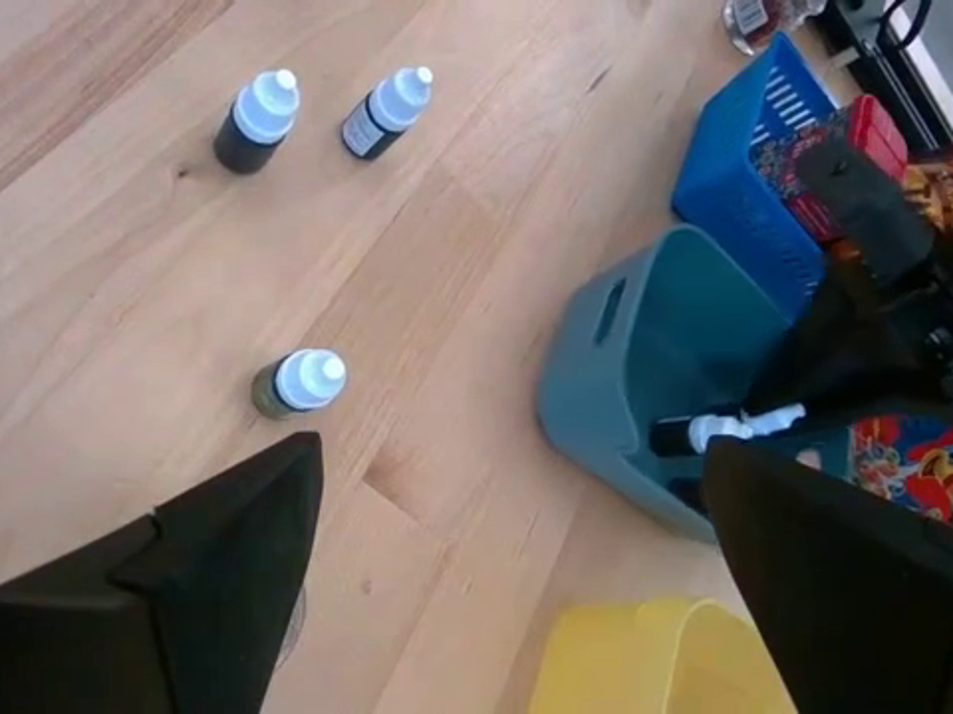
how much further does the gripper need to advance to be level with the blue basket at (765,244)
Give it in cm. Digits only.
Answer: 25.1
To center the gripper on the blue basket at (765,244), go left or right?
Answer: right
